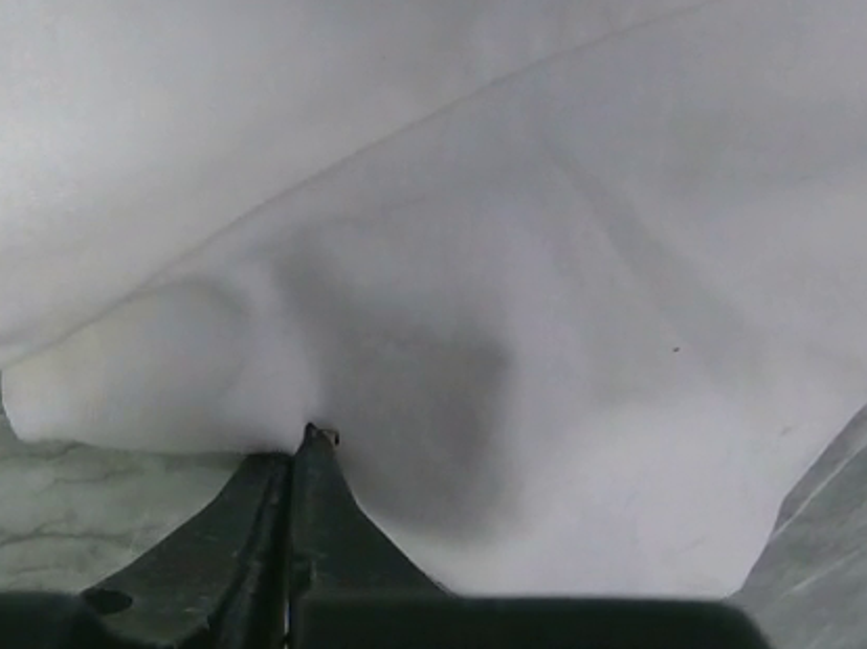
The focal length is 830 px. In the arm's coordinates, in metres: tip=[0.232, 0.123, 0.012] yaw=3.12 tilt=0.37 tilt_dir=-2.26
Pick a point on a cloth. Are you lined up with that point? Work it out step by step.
Cloth: pixel (547, 176)
Spot straight below the gripper: (293, 446)
Offset right in the picture ≈ 0.043 m
Offset up in the picture ≈ 0.048 m
Picture right, in the arm's axes = (cos(yaw), sin(yaw)) = (cos(3.12), sin(3.12)) = (-1.000, 0.022)
Picture up, in the arm's axes = (-sin(yaw), cos(yaw)) = (-0.022, -1.000)
Move = offset right × picture right + offset up × picture up = 0.043 × (-1.000, 0.022) + 0.048 × (-0.022, -1.000) = (-0.044, -0.047) m
New position = tip + move = (0.232, 0.123) + (-0.044, -0.047) = (0.188, 0.076) m
Distance to move = √((-0.044)² + (-0.047)²) = 0.064 m
Lined up (within 0.02 m)? 0.064 ≥ 0.02, so no
